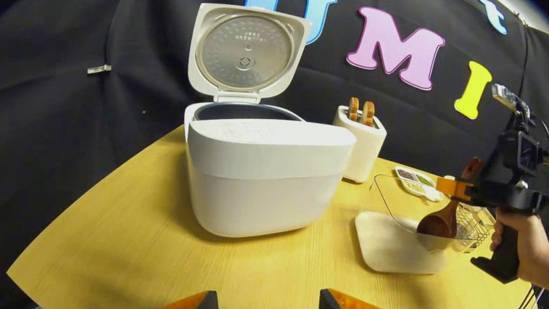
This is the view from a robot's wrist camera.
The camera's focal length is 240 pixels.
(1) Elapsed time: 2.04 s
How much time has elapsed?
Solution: The elapsed time is 2.04 s.
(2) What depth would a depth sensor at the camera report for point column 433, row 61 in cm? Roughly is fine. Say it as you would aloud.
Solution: sixty-four centimetres
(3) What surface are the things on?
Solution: A light wooden table
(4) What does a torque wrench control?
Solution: How tightly a bolt is turned
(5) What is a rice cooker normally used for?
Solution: Cooking rice
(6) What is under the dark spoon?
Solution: A white board is under the dark spoon.
